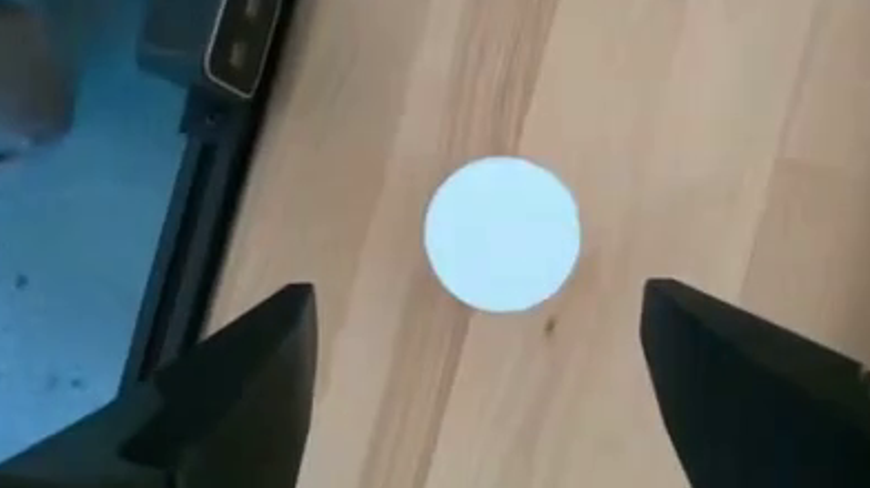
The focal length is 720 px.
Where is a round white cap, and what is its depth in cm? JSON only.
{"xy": [502, 236], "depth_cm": 20.8}
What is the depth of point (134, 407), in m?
0.067
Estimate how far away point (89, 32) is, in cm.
88.0
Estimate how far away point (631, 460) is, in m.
0.268
